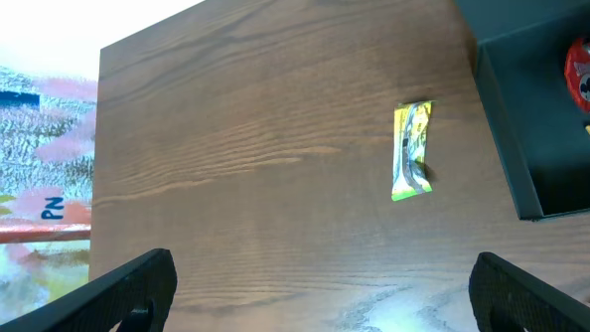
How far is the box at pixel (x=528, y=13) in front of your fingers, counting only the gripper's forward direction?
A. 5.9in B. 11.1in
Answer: B
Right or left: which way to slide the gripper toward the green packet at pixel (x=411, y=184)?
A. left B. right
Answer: B
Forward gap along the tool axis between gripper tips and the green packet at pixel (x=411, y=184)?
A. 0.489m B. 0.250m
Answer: B
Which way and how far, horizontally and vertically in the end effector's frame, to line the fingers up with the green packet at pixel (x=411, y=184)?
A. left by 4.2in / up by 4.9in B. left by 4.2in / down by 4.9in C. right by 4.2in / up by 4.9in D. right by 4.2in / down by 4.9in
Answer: D
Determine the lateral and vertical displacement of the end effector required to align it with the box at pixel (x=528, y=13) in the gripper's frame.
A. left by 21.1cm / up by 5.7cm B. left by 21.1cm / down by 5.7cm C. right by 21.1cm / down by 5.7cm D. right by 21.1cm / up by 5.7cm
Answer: D
